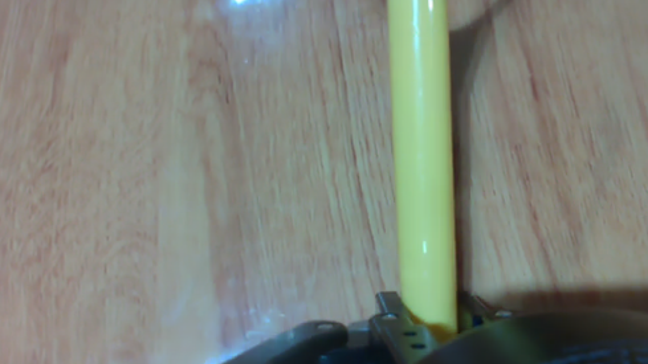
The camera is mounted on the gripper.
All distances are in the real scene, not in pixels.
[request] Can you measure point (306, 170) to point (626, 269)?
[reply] ~154mm.
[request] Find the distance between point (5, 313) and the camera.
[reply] ~289mm.
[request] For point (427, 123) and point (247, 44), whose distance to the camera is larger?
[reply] Point (247, 44).
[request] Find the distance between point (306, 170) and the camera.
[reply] ~296mm.
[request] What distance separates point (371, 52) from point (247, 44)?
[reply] ~66mm.
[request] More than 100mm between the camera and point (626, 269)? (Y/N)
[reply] Y.
